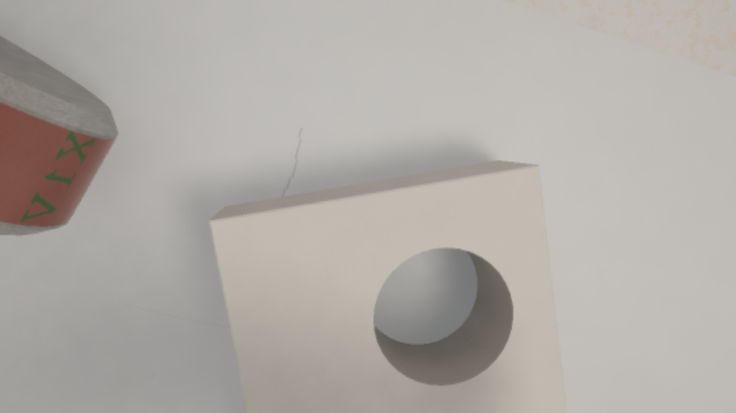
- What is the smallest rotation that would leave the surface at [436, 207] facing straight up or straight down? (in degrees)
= 0
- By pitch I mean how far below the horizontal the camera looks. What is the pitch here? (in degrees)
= 82
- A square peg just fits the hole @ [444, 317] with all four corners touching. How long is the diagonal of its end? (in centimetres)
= 4
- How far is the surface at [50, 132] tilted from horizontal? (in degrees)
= 60
